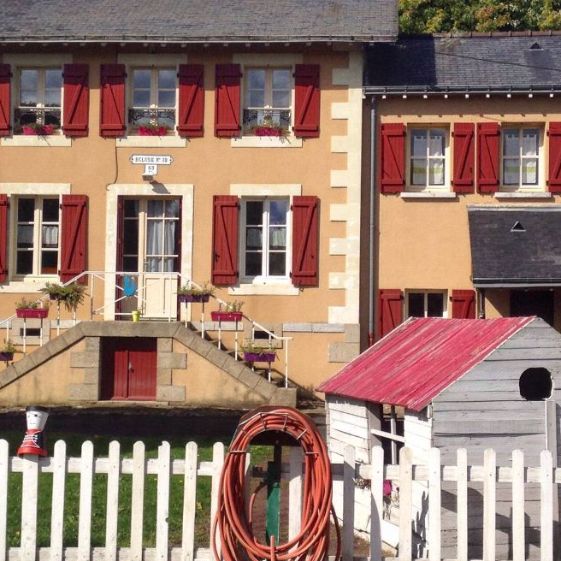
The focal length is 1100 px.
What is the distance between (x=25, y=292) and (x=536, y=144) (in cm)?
1051

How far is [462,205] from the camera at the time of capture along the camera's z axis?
849 inches

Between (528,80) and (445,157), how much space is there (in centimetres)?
219

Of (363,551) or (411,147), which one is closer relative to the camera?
(363,551)

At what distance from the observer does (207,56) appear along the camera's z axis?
2170cm

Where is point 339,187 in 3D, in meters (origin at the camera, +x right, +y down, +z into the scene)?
(1.15, -1.81, 21.50)

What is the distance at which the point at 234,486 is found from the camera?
7.00 metres

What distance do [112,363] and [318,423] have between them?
565cm

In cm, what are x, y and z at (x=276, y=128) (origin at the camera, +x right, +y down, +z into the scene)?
(-8, -299, 2160)

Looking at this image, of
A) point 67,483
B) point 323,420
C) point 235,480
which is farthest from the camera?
point 323,420

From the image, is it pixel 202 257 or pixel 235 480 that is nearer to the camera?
pixel 235 480

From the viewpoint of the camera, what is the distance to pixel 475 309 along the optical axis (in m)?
21.2

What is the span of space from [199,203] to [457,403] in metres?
14.7

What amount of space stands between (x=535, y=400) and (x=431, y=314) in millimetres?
14213

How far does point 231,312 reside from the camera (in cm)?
2103

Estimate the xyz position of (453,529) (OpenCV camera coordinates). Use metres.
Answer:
(1.12, 1.61, 7.24)

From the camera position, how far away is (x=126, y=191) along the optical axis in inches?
854

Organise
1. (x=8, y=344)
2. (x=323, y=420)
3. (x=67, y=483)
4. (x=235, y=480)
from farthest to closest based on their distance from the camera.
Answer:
(x=8, y=344)
(x=323, y=420)
(x=67, y=483)
(x=235, y=480)

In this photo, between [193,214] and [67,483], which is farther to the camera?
[193,214]

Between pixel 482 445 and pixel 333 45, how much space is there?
49.1 ft

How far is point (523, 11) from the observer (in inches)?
1085

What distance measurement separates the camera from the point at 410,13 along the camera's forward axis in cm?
2838

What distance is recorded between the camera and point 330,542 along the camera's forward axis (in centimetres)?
783
